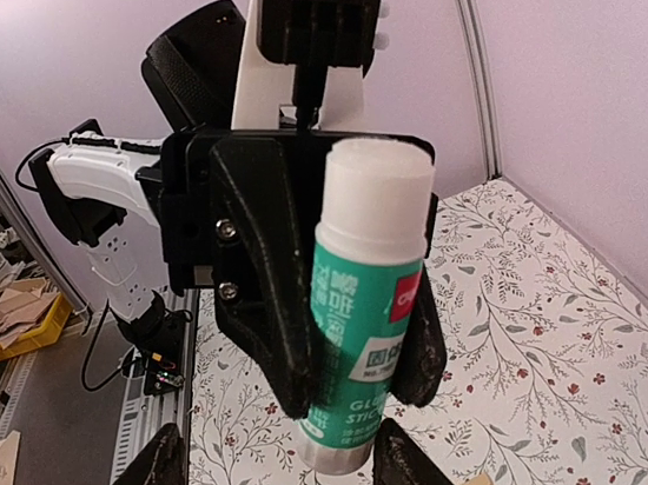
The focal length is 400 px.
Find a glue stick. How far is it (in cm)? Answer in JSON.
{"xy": [371, 243], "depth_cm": 6.0}
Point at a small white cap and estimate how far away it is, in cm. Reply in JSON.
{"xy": [379, 178], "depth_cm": 5.6}
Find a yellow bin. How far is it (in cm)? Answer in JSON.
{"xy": [44, 336], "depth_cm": 85.2}
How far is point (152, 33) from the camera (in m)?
0.628
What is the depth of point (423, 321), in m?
0.070
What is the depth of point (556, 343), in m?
0.438
